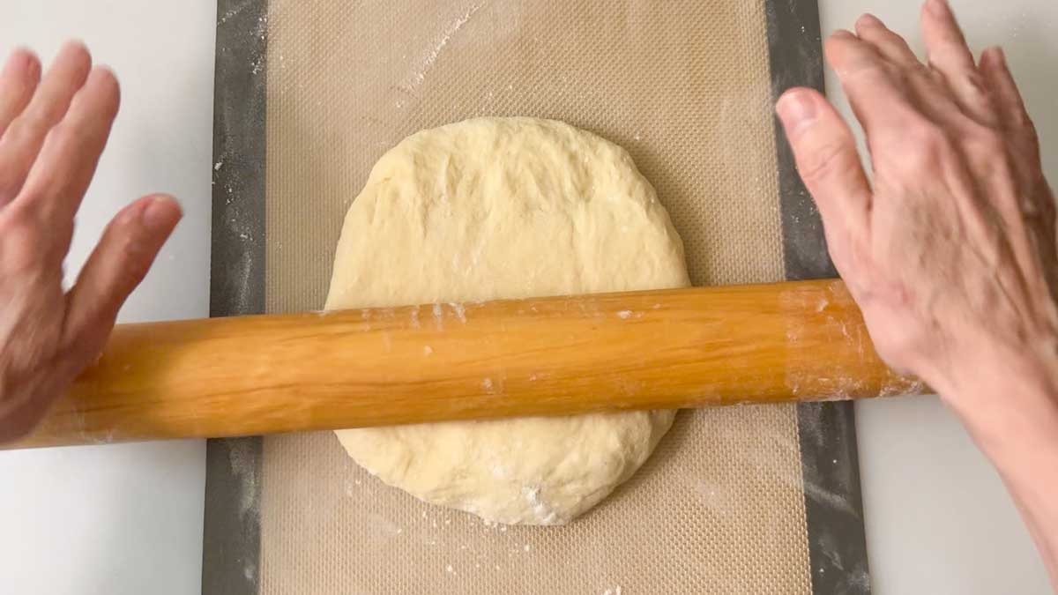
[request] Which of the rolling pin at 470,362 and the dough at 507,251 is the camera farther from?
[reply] dough
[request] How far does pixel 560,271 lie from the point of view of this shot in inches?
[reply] 19
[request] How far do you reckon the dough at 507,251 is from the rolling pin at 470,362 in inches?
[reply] 3
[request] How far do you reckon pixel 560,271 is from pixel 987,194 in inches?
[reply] 8
